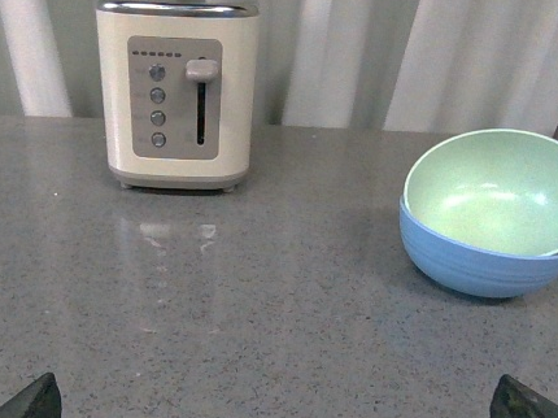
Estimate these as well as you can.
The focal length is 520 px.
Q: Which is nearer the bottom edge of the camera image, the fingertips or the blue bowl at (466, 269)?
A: The fingertips.
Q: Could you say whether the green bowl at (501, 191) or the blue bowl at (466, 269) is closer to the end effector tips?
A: The blue bowl.
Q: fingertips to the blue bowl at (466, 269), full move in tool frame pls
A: Right: 16.5 cm, down: 10.5 cm, forward: 24.5 cm.
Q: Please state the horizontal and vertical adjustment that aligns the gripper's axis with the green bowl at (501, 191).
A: Right: 22.7 cm, down: 8.0 cm.
